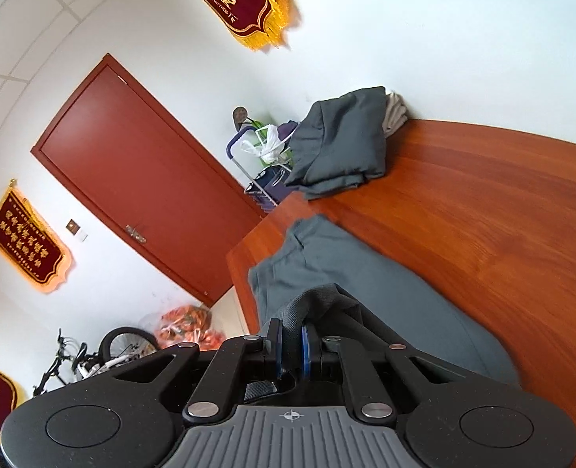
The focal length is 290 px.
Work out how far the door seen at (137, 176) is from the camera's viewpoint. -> The camera sees the door seen at (137, 176) at a depth of 2.0 metres.
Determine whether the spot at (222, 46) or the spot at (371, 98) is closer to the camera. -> Measured from the camera, the closer of the spot at (222, 46) and the spot at (371, 98) is the spot at (371, 98).
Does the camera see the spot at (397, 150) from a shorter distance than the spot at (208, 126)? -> Yes
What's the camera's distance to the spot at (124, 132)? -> From the look of it, the spot at (124, 132) is 1.8 metres from the camera.
